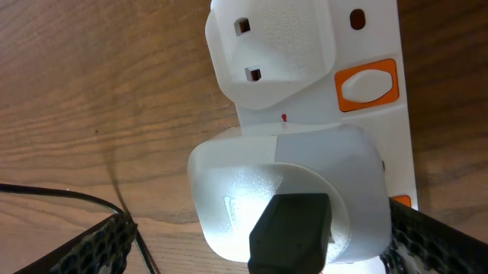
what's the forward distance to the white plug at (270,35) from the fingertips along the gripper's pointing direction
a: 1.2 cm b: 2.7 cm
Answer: b
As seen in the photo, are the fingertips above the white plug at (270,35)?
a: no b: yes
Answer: a
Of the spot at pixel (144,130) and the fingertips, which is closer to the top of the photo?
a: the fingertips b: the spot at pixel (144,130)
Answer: b
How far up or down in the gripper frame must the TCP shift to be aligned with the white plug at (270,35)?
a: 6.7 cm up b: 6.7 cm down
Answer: a
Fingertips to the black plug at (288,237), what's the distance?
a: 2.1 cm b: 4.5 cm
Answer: b
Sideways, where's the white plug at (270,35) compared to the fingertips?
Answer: 1.1 cm to the right
